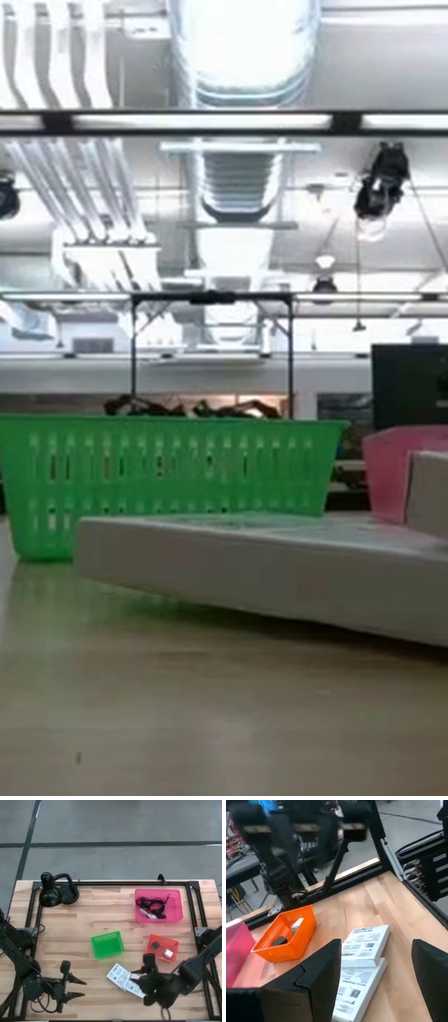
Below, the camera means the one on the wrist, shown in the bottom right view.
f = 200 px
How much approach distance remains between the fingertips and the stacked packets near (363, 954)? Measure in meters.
0.197 m
